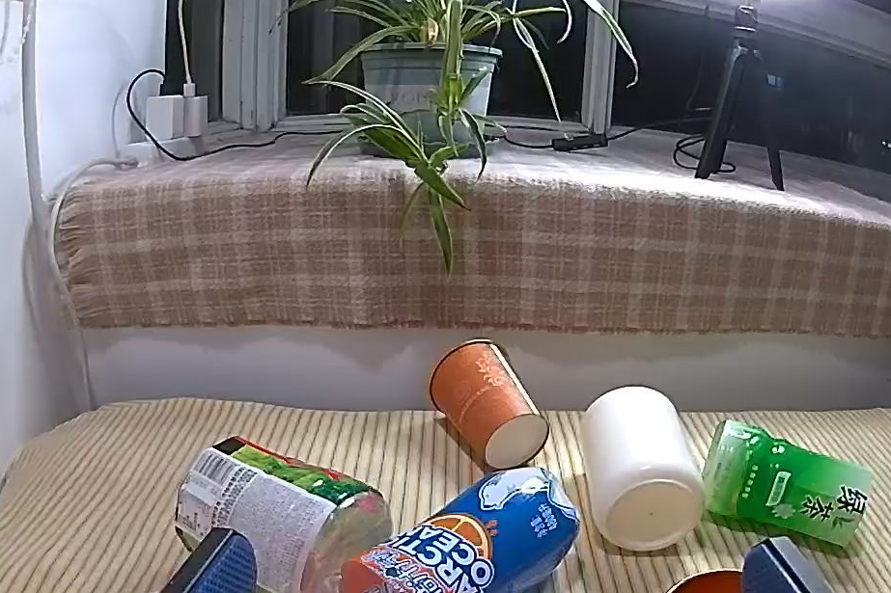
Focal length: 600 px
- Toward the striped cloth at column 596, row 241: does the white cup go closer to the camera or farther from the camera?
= farther
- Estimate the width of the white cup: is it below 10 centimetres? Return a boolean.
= true
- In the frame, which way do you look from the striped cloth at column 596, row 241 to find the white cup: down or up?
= down
